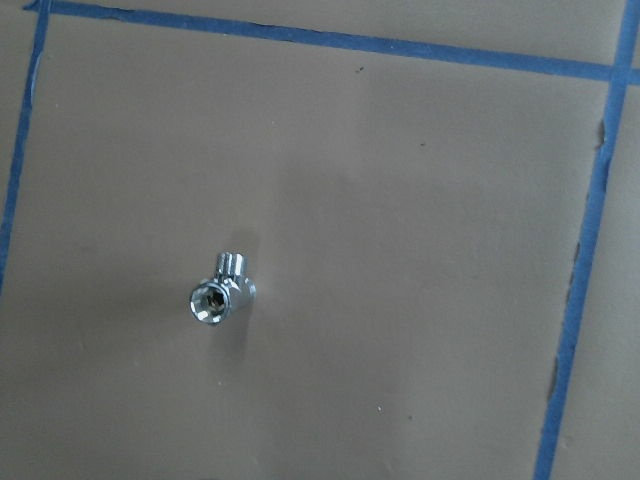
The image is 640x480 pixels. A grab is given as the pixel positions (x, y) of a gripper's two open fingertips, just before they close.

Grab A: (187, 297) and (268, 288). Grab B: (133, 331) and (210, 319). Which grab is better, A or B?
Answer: A

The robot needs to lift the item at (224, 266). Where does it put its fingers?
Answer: [[195, 256], [257, 322]]

